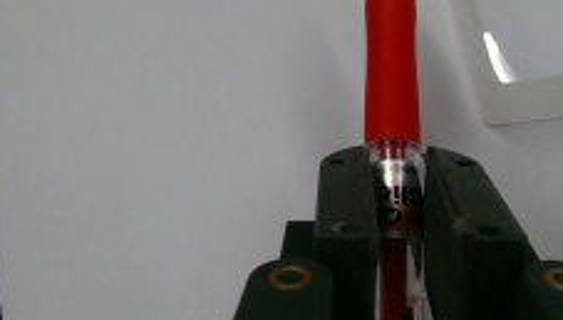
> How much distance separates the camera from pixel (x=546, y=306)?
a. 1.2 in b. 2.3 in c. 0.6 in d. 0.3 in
b
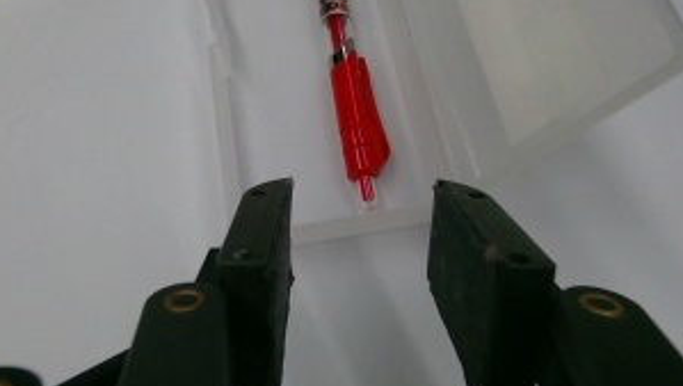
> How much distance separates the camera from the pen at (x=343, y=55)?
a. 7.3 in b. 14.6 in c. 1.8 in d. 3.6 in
a
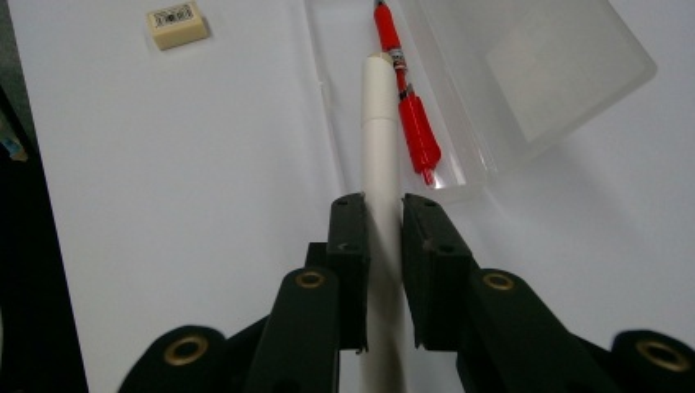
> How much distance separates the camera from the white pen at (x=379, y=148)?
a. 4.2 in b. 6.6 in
a
